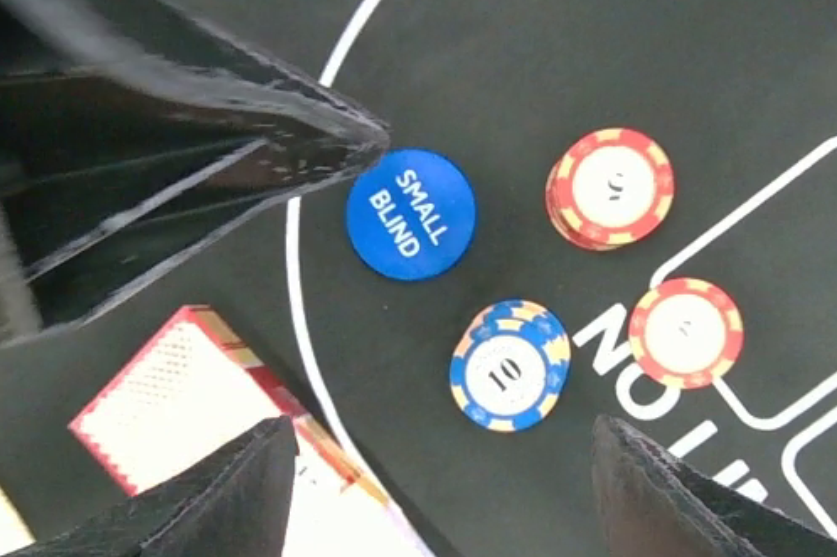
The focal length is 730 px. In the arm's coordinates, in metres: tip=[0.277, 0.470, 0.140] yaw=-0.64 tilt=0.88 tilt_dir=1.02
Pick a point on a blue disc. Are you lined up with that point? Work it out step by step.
Blue disc: at (411, 199)
Spot straight below the gripper: (479, 436)
Gap right in the image ≈ -0.023 m
Gap up in the image ≈ 0.088 m
Image right, in the arm's axes = (cos(yaw), sin(yaw)) = (cos(-0.64), sin(-0.64)) = (0.802, -0.597)
Image up, in the arm's axes = (-sin(yaw), cos(yaw)) = (0.597, 0.802)
Move = gap right * image right + gap up * image up = -0.023 * (0.802, -0.597) + 0.088 * (0.597, 0.802) = (0.034, 0.084) m
New position = tip + move = (0.277, 0.470) + (0.034, 0.084) = (0.311, 0.554) m
Length of the move = sqrt(0.034^2 + 0.084^2) = 0.091 m
Lined up (within 0.02 m)? 0.091 >= 0.02, so no
